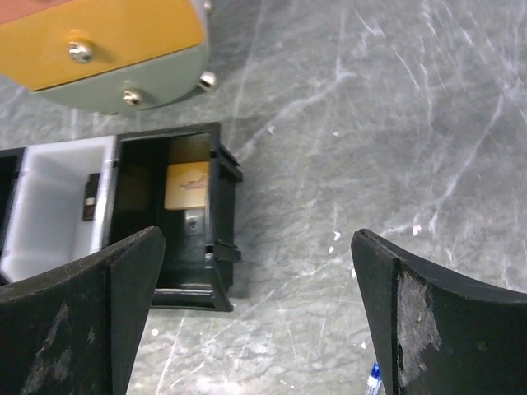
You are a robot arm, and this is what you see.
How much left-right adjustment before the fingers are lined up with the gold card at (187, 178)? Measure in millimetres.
97 left
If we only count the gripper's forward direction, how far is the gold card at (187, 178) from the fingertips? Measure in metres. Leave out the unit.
0.180
